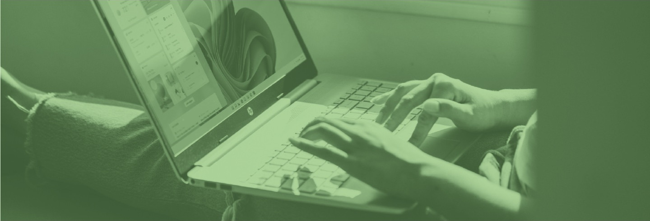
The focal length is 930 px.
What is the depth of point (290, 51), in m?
1.502
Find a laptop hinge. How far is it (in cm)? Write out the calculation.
Position in the image: (255, 123)
Endpoints: (194, 165), (315, 80)
Span in the image = √((315 − 194)² + (165 − 80)²) = 148 px
Physical span ≈ 21.2 cm
Distance = focal length × physical span ÷ span in the image = 930 × 21.2 ÷ 148 = 133.2 cm
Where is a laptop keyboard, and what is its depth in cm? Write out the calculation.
Position in the image: (313, 166)
Endpoints: (271, 187), (396, 85)
Span in the image = √((396 − 271)² + (187 − 85)²) = 161 px
Physical span ≈ 20.8 cm
Distance = focal length × physical span ÷ span in the image = 930 × 20.8 ÷ 161 = 120.1 cm
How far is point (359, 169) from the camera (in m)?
1.092
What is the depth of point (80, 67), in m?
1.781
